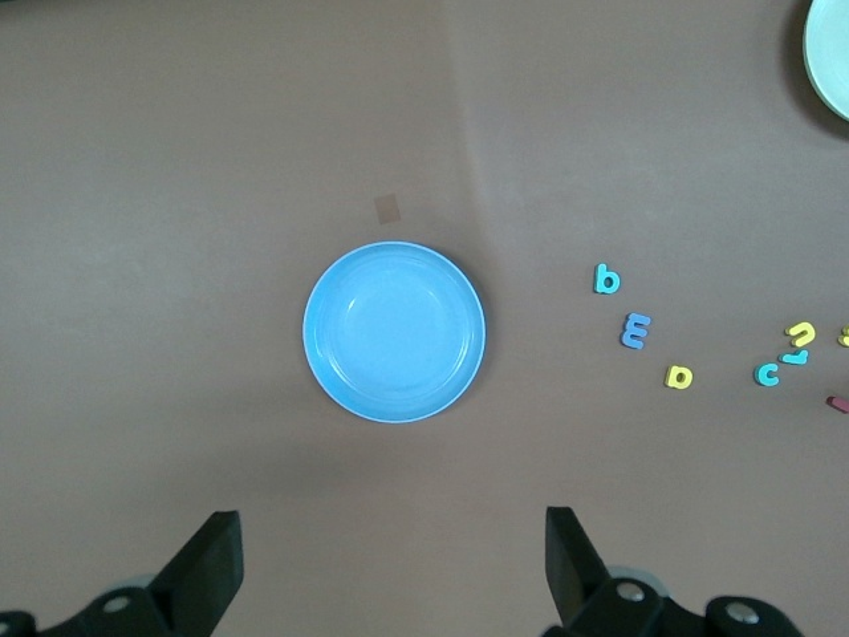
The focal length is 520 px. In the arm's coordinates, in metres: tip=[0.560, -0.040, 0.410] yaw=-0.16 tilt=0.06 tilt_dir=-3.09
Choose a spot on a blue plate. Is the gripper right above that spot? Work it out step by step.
Blue plate: at (393, 317)
Going straight down, the gripper lands at: (440, 343)
Gap right in the picture ≈ -0.052 m
Gap up in the picture ≈ 0.029 m
Picture right, in the arm's axes = (cos(yaw), sin(yaw)) = (cos(-0.16), sin(-0.16)) = (0.987, -0.159)
Picture up, in the arm's axes = (-sin(yaw), cos(yaw)) = (0.159, 0.987)
Move = gap right · picture right + gap up · picture up = -0.052 · (0.987, -0.159) + 0.029 · (0.159, 0.987) = (-0.047, 0.037) m
New position = tip + move = (0.560, -0.040) + (-0.047, 0.037) = (0.513, -0.003) m
Distance to move = √((-0.047)² + 0.037²) = 0.060 m
Lined up (within 0.02 m)? 0.060 ≥ 0.02, so no
